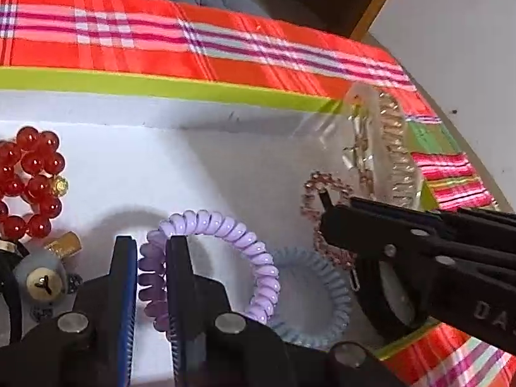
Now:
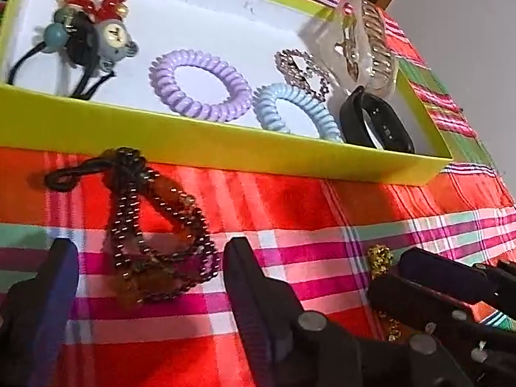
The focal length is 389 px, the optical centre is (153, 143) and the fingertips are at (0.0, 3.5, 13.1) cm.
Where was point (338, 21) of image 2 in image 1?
[347, 114]
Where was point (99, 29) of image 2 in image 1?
[20, 277]
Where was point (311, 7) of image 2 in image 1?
[314, 102]
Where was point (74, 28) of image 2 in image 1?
out of view
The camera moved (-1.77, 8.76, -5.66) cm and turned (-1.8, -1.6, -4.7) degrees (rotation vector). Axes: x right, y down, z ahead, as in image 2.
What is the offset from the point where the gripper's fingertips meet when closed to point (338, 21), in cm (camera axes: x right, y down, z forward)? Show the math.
Match in image 1: (347, 114)
Lens distortion: too large to triangulate
Depth ≈ 27.8 cm
Right of the camera ≈ 15.0 cm
Down from the camera ≈ -9.9 cm
Offset = (right, down, depth) - fingertips = (15.0, -9.9, 27.8) - (0.0, 3.5, 13.1) = (15.0, -13.4, 14.7) cm
Between the fingers? no
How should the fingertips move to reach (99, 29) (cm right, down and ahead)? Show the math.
Match in image 1: (20, 277)
Lens distortion: noticeable, but triangulation still works here
Without the rotation = (20, 277) rotated by (1.8, 1.6, 4.7) degrees = (23, 252)
Disparity in y = 252 - 29 = 223 px
Pixels from centre = 252 - 143 = 109 px
Depth = (focal length * move down - pixels from centre * move ahead) / disparity = (389 * 8.76 - 109 * (-5.66)) / 223 = (3407.64 - (-616.94)) / 223 = 4024.58 / 223 = 18.0 cm
Right of the camera ≈ -2.6 cm
Down from the camera ≈ -5.5 cm
Offset = (right, down, depth) - fingertips = (-2.6, -5.5, 18.0) - (0.0, 3.5, 13.1) = (-2.6, -9.0, 4.9) cm
Between the fingers? no
